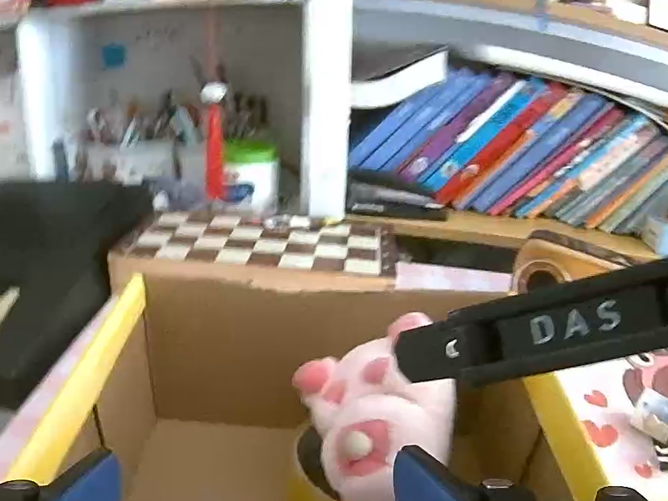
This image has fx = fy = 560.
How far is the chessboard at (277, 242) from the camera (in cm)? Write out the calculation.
Physical span ≈ 27.2 cm
Endpoints: (141, 231), (395, 252)
Span in pixels = √((395 − 141)² + (252 − 231)²) = 255 px
Depth = focal length × physical span / span in pixels = 560 × 27.2 / 255 = 59.7 cm
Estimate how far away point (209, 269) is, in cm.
52.9
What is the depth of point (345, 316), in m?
0.337
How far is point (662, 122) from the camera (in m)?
0.562
